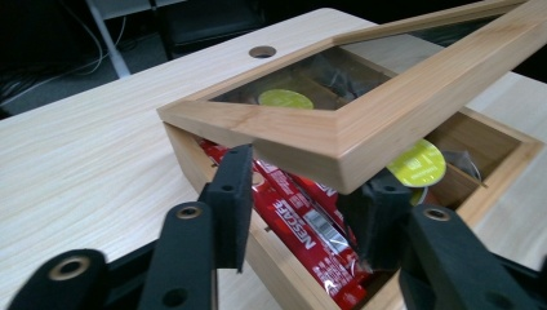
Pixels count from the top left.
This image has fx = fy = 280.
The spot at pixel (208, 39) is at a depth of 110cm.
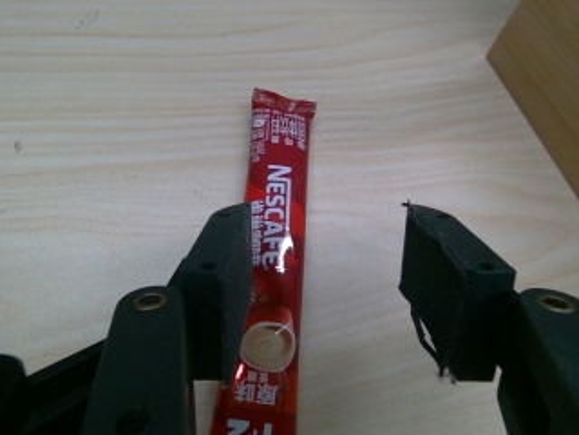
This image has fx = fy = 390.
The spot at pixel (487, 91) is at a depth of 19cm.
